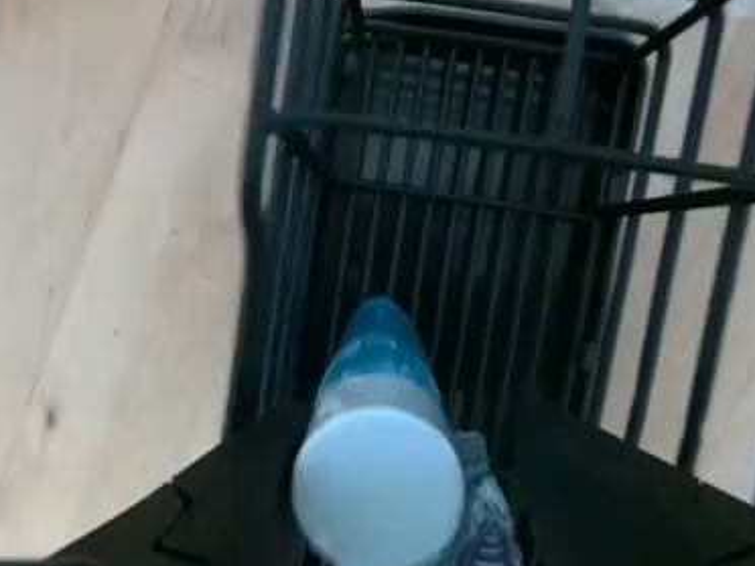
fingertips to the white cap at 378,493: 3.0 cm
